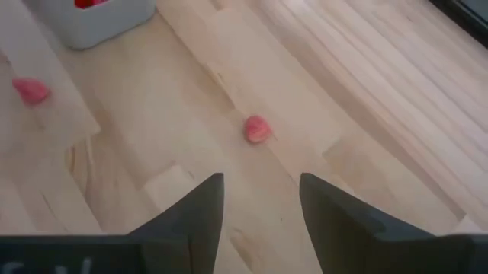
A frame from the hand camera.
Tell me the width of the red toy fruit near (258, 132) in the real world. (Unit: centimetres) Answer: ~2.8 cm
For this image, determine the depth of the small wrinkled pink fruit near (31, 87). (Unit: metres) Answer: ~0.264 m
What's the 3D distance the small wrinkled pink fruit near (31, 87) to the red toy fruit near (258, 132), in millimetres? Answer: ~250 mm
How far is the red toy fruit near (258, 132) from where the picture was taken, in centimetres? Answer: ~26.9 cm
